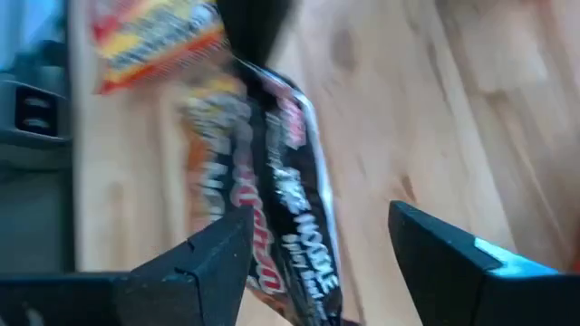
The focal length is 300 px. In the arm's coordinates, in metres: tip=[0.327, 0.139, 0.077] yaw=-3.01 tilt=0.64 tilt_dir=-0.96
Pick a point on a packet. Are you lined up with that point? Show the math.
Packet: pixel (290, 227)
Going straight down, the gripper lands at: (331, 213)
Error right in the picture ≈ -0.014 m
Error up in the picture ≈ -0.005 m
Picture right, in the arm's axes = (cos(yaw), sin(yaw)) = (cos(-3.01), sin(-3.01)) = (-0.991, -0.131)
Picture up, in the arm's axes = (-sin(yaw), cos(yaw)) = (0.131, -0.991)
Move = error right × picture right + error up × picture up = -0.014 × (-0.991, -0.131) + (-0.005) × (0.131, -0.991) = (0.013, 0.007) m
New position = tip + move = (0.327, 0.139) + (0.013, 0.007) = (0.340, 0.146) m
Distance to move = √(0.013² + 0.007²) = 0.015 m
Lined up (within 0.02 m)? 0.015 < 0.02, so yes
